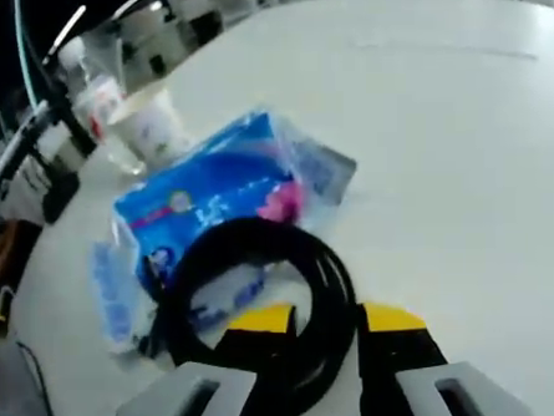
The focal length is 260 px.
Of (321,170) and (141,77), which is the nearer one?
(321,170)

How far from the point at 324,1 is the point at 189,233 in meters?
0.840

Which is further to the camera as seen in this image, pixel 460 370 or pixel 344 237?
pixel 344 237

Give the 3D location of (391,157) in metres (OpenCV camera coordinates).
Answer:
(0.080, -0.035, 0.171)

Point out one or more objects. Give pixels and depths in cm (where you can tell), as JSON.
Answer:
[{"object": "packs", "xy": [218, 193], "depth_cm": 17.5}, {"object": "cable", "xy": [269, 292]}]

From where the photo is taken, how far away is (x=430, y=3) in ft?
1.355

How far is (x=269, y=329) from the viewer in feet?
0.284

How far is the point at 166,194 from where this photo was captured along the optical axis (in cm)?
17.6

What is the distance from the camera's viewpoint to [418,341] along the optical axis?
0.230ft

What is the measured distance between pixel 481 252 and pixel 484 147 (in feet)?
0.289

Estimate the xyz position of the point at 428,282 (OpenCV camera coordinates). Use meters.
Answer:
(0.075, 0.039, 0.115)

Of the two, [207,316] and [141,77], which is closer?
[207,316]

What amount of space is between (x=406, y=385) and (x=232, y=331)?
0.059 m

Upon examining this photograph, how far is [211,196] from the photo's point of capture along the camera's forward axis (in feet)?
0.576

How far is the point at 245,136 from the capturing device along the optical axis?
0.552ft

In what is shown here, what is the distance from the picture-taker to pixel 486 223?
0.384ft

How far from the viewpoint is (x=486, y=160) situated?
13.9 centimetres

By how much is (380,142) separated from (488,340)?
0.155m
